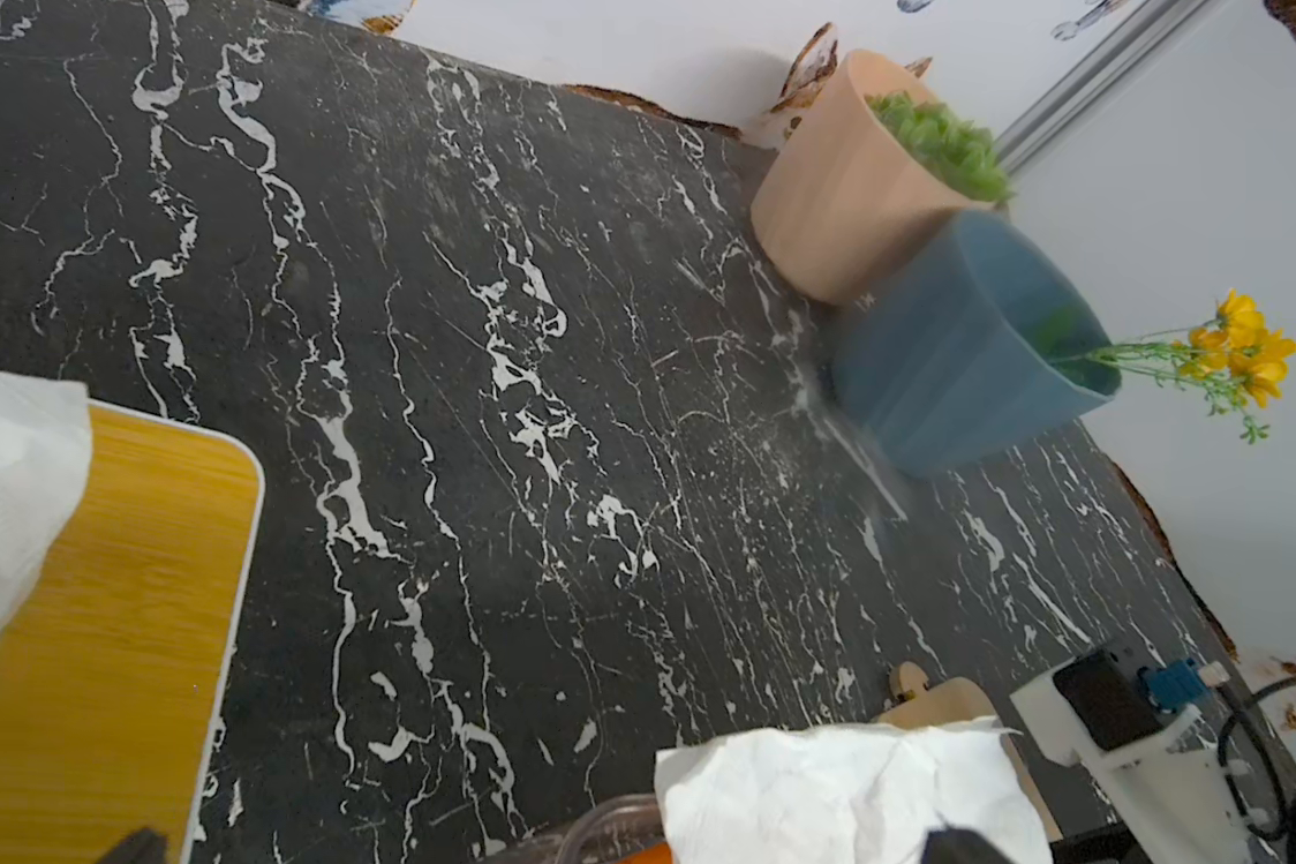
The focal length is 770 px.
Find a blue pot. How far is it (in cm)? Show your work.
Pixel: (946, 380)
Opposite edges: (880, 444), (1064, 278)
Apparent size = sqrt((1064 - 880)^2 + (444 - 278)^2) = 248 px
Real size ≈ 15.8 cm
Depth = focal length * real size / apparent size = 770 * 15.8 / 248 = 49.1 cm
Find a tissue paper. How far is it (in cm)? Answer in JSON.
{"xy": [800, 817], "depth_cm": 20.7}
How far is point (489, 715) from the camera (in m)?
0.299
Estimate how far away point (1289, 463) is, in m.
0.636
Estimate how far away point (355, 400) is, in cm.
34.0
